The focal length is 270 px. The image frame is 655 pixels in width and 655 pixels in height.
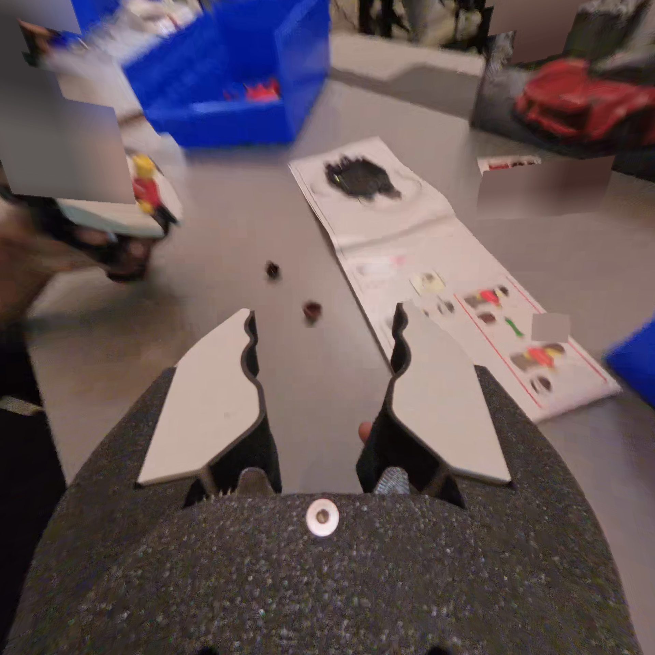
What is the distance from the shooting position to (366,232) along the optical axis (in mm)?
272

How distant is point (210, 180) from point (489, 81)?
1.165 ft

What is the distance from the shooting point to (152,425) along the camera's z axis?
0.071 metres

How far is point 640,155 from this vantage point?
0.870ft

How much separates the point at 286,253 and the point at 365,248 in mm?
80

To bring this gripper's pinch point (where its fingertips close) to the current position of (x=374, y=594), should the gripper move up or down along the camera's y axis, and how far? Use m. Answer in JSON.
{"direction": "down", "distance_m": 0.050}

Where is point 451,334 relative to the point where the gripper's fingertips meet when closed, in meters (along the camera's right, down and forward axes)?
(0.096, 0.015, 0.065)

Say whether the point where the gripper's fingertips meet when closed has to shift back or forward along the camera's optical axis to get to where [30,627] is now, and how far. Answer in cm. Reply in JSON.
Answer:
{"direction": "back", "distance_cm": 10.3}

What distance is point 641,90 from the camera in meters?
0.239

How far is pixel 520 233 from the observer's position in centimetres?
25.7

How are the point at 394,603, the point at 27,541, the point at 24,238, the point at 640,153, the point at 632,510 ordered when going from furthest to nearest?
1. the point at 640,153
2. the point at 24,238
3. the point at 27,541
4. the point at 632,510
5. the point at 394,603

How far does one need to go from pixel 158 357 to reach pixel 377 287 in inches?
7.69

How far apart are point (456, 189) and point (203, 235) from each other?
285 millimetres

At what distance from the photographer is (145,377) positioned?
0.732 feet

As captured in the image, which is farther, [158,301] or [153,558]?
[158,301]

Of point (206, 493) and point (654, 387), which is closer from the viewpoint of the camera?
point (206, 493)

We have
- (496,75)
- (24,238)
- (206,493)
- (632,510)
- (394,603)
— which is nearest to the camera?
(394,603)

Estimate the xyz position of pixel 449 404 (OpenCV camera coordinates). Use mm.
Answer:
(34, 21, 76)

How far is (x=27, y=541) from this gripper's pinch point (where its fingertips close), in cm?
23.7

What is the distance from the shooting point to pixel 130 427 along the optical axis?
0.231 ft

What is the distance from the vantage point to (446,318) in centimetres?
21.7

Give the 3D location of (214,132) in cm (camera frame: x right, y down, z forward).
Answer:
(-15.6, -27.0, 38.1)

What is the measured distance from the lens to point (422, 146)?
1.154 feet

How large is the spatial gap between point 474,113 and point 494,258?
0.238m

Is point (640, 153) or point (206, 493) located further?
point (640, 153)

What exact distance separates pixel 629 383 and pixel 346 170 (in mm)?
326

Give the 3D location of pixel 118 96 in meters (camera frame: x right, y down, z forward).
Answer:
(-0.416, -0.460, 0.547)
